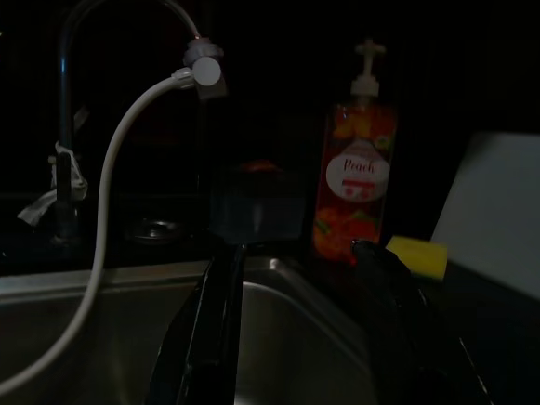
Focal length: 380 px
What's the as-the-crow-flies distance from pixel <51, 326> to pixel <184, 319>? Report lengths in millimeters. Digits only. 418
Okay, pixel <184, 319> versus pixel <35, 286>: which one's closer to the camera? pixel <184, 319>
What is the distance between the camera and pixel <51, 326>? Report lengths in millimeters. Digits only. 411
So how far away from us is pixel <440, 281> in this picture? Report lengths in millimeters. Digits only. 457
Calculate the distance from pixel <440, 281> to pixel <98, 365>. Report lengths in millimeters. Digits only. 417
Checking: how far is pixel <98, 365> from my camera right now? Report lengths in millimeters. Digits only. 435
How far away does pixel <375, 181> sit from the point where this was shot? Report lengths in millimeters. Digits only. 459
